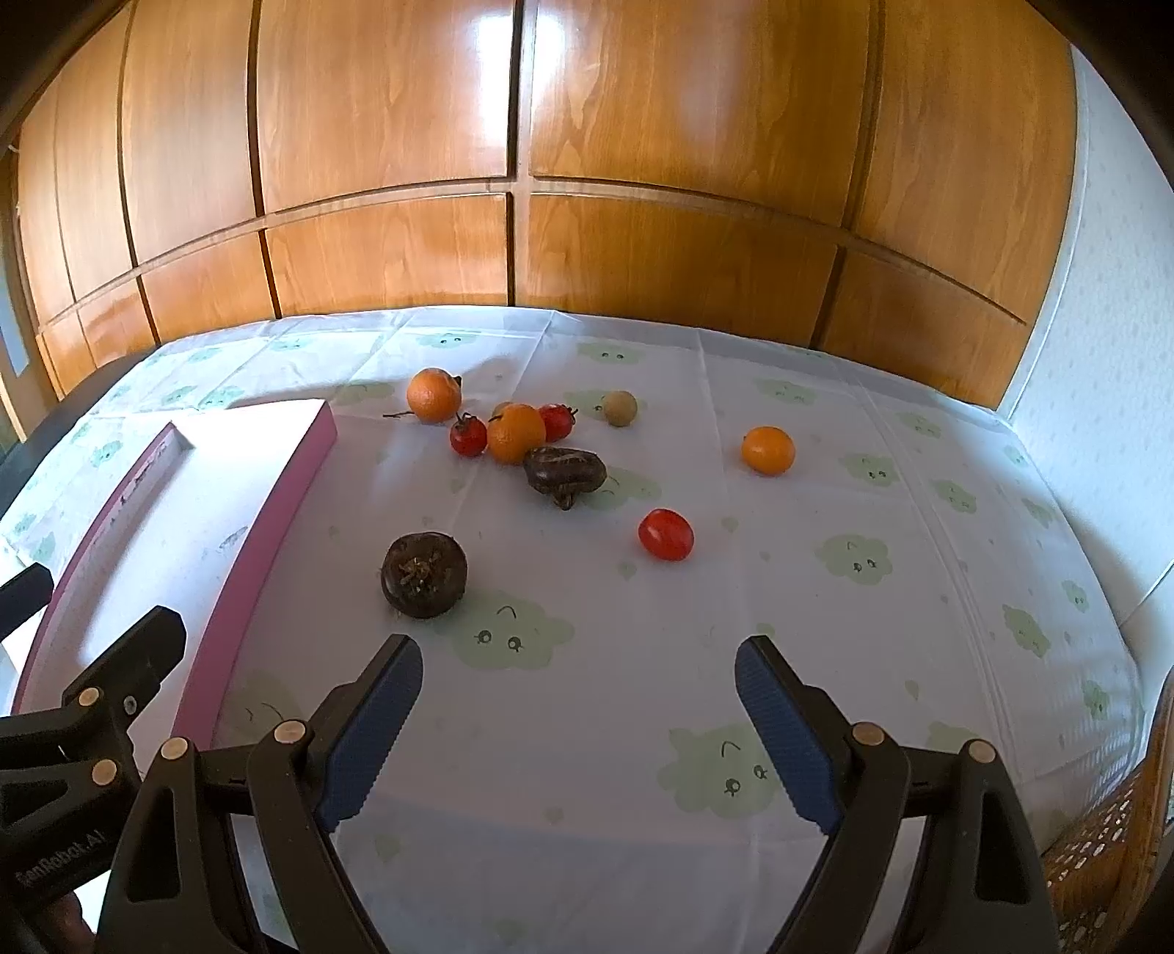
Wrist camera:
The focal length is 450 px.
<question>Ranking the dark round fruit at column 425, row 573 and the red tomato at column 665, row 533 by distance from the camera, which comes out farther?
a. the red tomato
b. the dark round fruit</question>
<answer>a.</answer>
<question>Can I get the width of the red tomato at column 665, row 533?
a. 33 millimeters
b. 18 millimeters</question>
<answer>a.</answer>
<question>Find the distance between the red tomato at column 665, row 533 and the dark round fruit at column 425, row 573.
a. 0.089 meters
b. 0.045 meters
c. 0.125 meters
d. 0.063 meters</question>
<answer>c.</answer>
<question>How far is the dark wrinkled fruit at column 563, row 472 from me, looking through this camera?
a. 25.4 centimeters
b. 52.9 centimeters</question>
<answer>a.</answer>
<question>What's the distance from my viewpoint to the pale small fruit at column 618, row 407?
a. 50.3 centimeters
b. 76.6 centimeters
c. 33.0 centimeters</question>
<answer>c.</answer>
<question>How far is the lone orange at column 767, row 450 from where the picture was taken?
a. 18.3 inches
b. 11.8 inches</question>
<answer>b.</answer>
